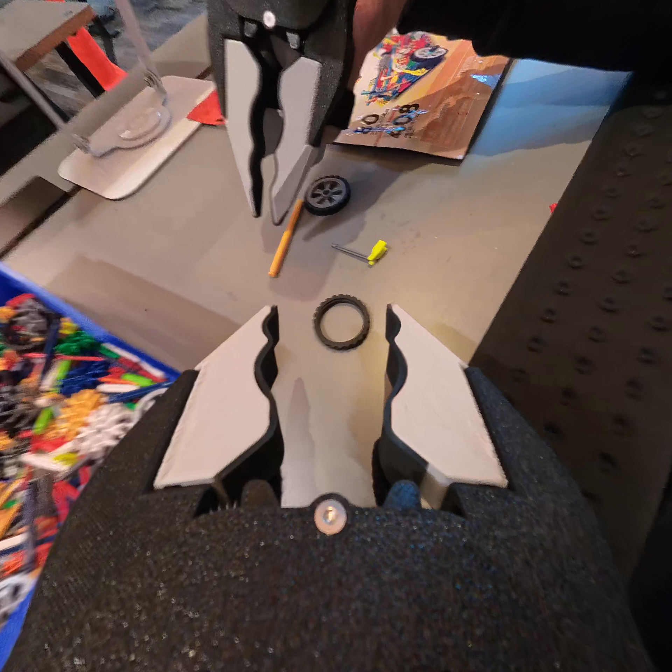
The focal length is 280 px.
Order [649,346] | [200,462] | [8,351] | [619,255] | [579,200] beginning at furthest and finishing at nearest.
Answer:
[8,351] → [579,200] → [619,255] → [649,346] → [200,462]

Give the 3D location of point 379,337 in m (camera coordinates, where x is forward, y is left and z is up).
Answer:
(0.208, -0.032, -0.001)

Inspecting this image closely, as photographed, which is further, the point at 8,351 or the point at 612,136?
the point at 8,351

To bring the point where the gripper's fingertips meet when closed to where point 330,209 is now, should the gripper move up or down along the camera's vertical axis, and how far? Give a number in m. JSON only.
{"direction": "up", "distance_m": 0.101}

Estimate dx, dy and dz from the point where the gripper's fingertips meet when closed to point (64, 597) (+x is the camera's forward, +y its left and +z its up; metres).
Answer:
(-0.107, 0.044, -0.057)

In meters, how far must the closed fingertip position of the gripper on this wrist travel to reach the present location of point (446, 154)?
0.211

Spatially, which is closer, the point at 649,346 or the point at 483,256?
the point at 649,346

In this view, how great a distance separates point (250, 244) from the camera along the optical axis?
0.885 feet

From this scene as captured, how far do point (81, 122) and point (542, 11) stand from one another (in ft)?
1.973

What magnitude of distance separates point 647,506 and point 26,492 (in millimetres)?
359

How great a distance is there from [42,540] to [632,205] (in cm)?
44.6

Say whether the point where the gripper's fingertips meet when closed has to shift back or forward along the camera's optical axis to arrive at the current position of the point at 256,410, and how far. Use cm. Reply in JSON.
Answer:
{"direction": "back", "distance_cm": 7.4}

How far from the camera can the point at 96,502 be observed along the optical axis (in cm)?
5.7

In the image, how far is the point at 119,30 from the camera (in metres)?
2.919

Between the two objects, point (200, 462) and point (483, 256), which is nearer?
point (200, 462)

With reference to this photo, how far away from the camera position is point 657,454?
0.135 metres

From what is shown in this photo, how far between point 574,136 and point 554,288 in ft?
0.565

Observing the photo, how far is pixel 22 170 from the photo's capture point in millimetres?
414

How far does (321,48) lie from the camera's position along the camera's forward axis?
0.161 metres

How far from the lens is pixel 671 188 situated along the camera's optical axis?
186 millimetres

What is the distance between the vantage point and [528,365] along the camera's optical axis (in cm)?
16.2

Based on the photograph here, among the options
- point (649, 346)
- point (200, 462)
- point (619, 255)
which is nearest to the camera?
point (200, 462)

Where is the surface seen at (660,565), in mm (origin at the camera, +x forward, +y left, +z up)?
(128, -148, -104)

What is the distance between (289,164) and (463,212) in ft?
0.476

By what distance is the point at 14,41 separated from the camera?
1.073m

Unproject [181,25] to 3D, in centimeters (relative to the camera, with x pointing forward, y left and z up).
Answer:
(263.3, 144.0, 290.4)

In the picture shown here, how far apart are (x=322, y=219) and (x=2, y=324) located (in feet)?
0.962
